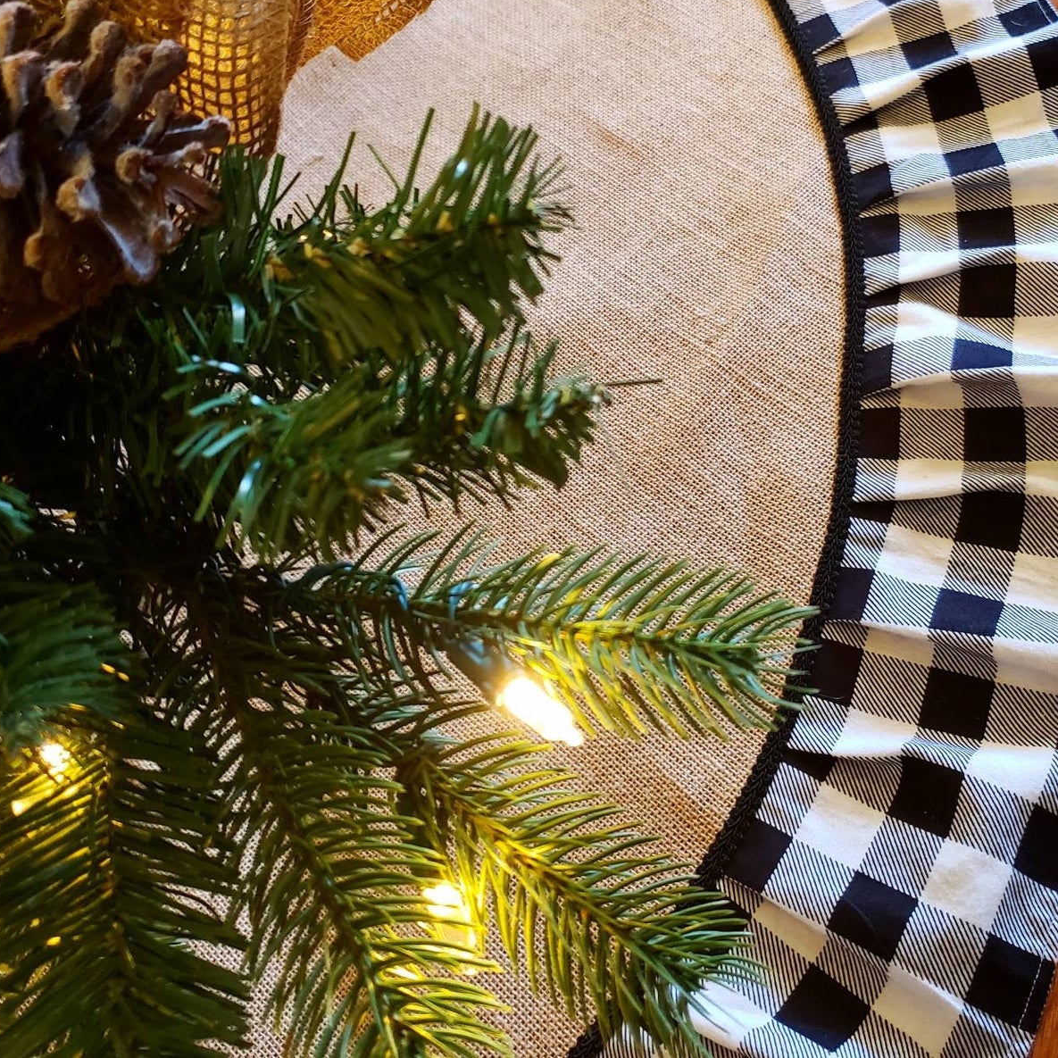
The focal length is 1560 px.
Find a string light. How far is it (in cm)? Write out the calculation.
Pixel: (514, 689)
Edges: (450, 641), (582, 742)
Span in pixels = sqrt((582 - 450)^2 + (742 - 641)^2) = 166 px
Real span ≈ 4.3 cm
Depth = focal length * real span / span in pixels = 1560 * 4.3 / 166 = 40.4 cm
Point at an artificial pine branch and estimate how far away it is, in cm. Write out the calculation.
Pixel: (573, 887)
Edges: (421, 750), (703, 1046)
Span in pixels = sqrt((703 - 421)^2 + (1046 - 750)^2) = 409 px
Real span ≈ 10.7 cm
Depth = focal length * real span / span in pixels = 1560 * 10.7 / 409 = 40.8 cm
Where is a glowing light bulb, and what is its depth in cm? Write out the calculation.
Pixel: (540, 712)
Edges: (505, 686), (584, 741)
Span in pixels = sqrt((584 - 505)^2 + (741 - 686)^2) = 96 px
Real span ≈ 2.5 cm
Depth = focal length * real span / span in pixels = 1560 * 2.5 / 96 = 40.6 cm
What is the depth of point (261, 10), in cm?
42.4
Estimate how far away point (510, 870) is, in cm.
40.9
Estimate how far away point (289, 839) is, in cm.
38.7
